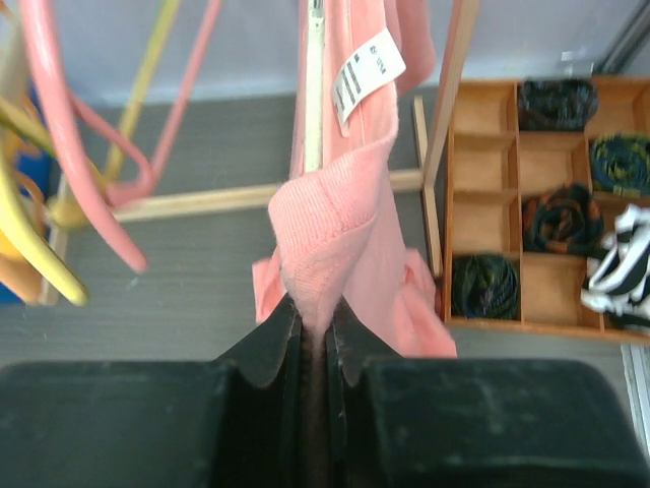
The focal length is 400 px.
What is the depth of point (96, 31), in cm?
58.9
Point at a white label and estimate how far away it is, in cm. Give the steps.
Position in the image: (376, 63)
Endpoints: (335, 109), (394, 44)
Span in the image = √((394 - 335)² + (109 - 44)²) = 88 px
True span ≈ 3.1 cm
Distance = focal length × true span / span in the image = 400 × 3.1 / 88 = 14.1 cm
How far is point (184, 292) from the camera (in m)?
0.598
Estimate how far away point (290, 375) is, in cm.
7.9
